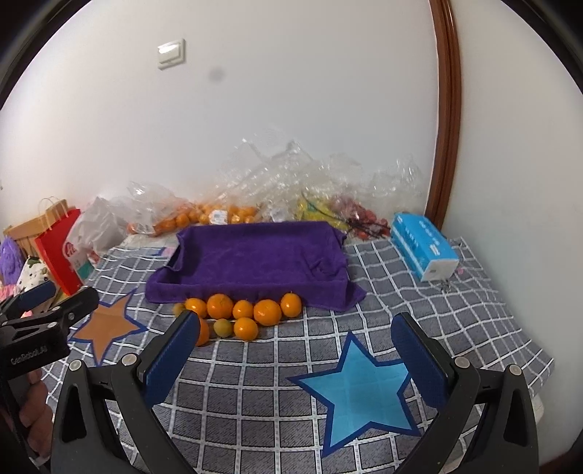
[request] what depth is the point at (402, 100) at
[reply] Its depth is about 48.1 cm.
[request] what depth is the point at (322, 430) at
[reply] Its depth is about 18.6 cm.
[request] what depth is the purple towel at (254, 259) at
[reply] Its depth is about 44.8 cm.
[request] what depth is the blue star at (359, 392) at
[reply] Its depth is about 22.2 cm.
[request] what depth is the oranges at (267, 311) at
[reply] Its depth is about 31.0 cm.
